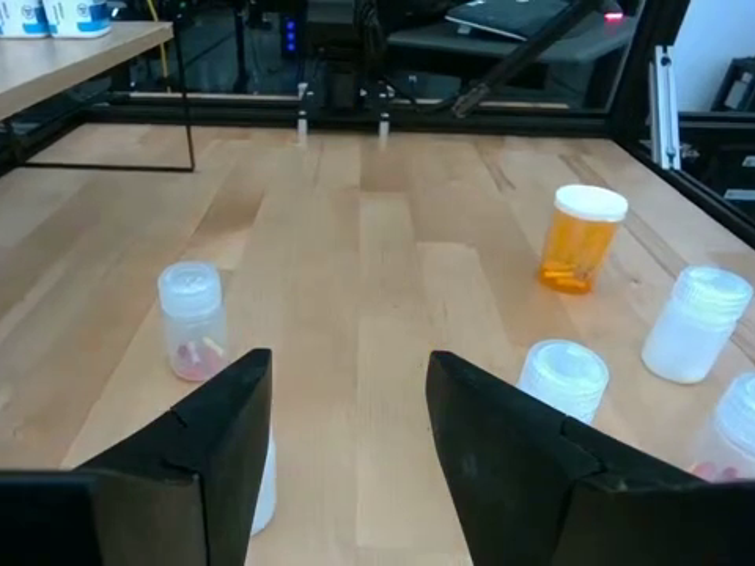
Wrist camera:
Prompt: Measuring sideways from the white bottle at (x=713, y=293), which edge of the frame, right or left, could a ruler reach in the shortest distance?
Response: right

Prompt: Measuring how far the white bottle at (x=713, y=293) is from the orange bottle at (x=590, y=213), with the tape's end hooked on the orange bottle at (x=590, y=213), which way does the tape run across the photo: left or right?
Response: right

